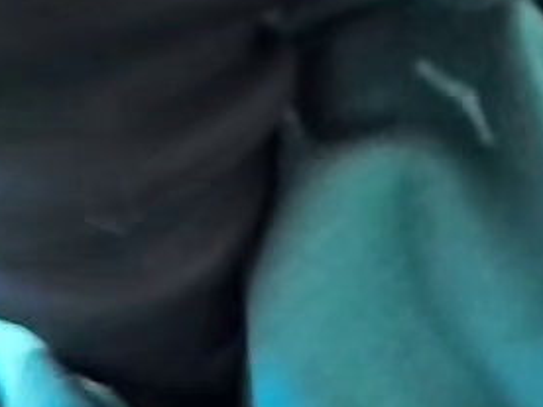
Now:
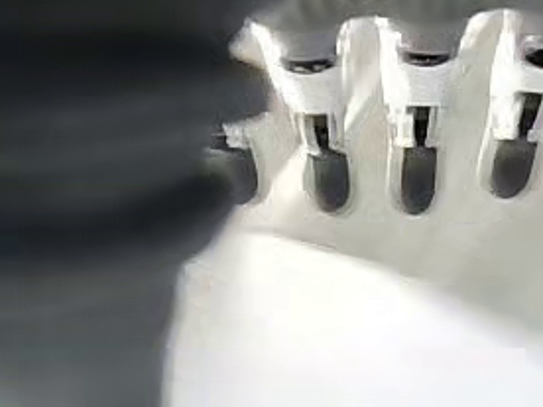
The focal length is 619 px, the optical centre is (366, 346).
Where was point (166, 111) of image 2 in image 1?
on the gripper
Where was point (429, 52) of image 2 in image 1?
moved
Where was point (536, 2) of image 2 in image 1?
moved
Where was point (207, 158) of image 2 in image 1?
on the gripper
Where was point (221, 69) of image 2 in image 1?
on the gripper
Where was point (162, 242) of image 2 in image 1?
on the gripper
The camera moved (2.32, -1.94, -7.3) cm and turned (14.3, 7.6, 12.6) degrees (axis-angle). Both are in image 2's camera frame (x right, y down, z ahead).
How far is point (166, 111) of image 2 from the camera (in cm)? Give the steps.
Same point in image 1: it moves with the camera, so can't triangulate
Depth by eye ≈ 5.3 cm
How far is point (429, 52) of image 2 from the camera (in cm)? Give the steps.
Same point in image 1: it moved, so can't triangulate
Depth by eye ≈ 14.6 cm
